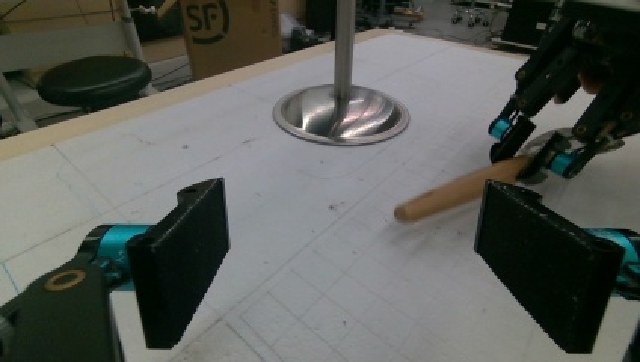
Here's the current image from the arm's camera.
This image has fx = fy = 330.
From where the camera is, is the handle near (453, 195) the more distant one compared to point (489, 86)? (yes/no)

no

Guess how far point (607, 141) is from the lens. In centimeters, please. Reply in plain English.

The distance between the lens and point (607, 141) is 20.8 centimeters.

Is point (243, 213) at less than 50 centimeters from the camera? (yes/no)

yes

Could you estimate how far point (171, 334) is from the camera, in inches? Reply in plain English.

Point (171, 334) has a depth from the camera of 2.7 inches.

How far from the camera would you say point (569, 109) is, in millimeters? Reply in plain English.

From the lens, point (569, 109) is about 391 millimeters away.

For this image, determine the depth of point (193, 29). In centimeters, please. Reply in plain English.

The range from the camera to point (193, 29) is 170.0 centimeters.

